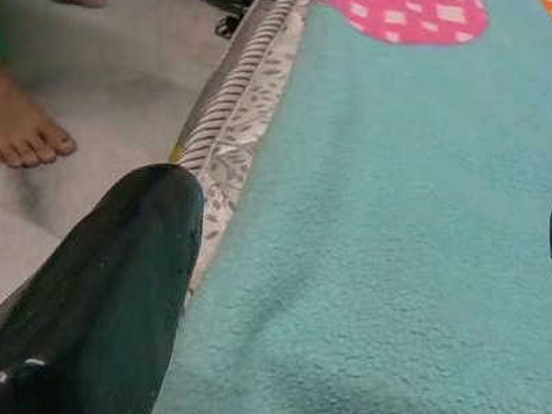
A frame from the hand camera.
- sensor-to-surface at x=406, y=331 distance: 7.0 inches
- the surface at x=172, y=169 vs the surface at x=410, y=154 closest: the surface at x=172, y=169
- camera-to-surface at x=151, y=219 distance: 3.2 inches
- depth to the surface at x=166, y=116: 33.1 inches
